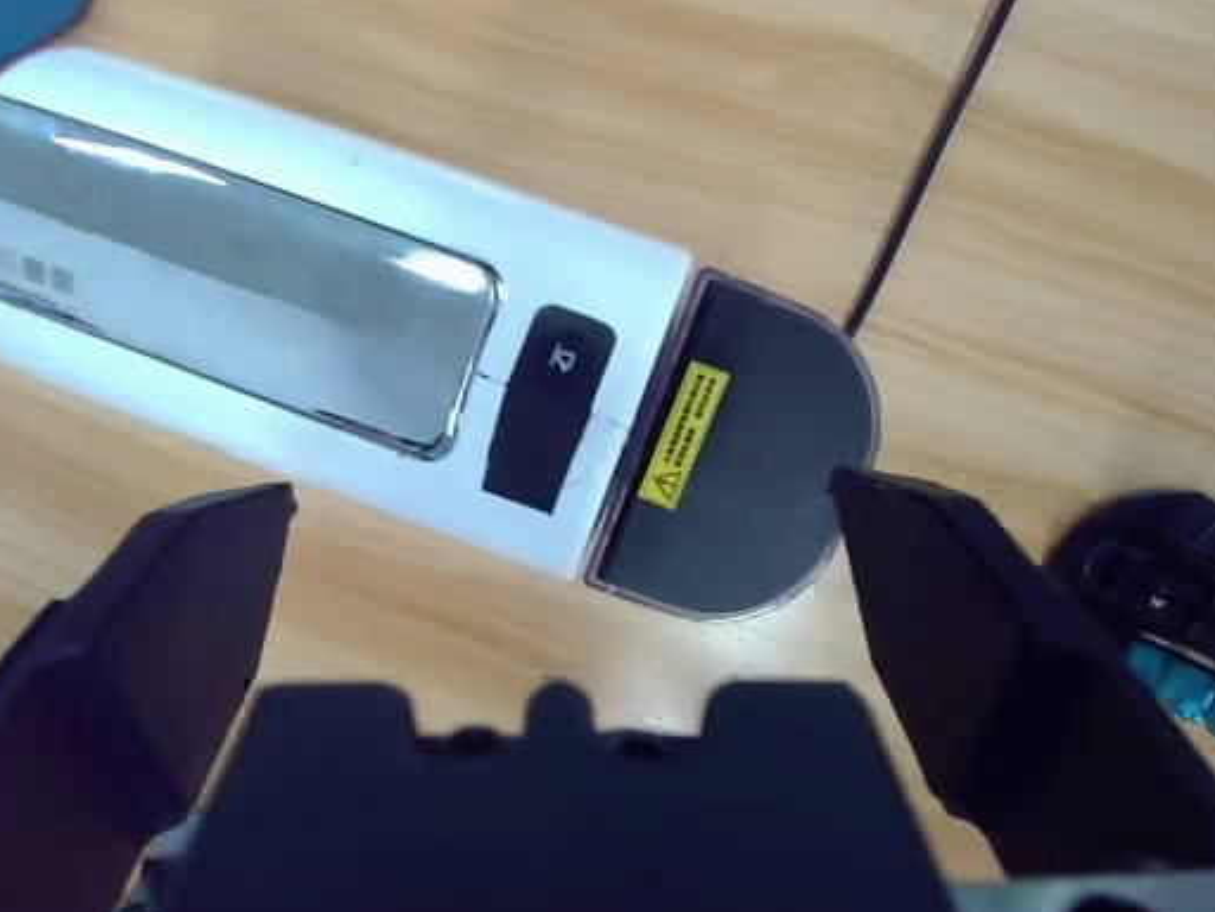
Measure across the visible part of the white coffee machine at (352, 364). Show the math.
True size ≈ 9.1 cm
Opposite edges: (311, 482), (424, 159)
Apparent size = sqrt((424 - 311)^2 + (482 - 159)^2) = 342 px
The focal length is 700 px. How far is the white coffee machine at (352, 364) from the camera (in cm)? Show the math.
Distance = focal length * true size / apparent size = 700 * 9.1 / 342 = 18.6 cm
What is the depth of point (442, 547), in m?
0.407
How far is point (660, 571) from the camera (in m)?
0.225
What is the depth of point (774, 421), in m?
0.214
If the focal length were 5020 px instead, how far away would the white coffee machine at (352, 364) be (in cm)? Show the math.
Distance = focal length * true size / apparent size = 5020 * 9.1 / 342 = 133.6 cm
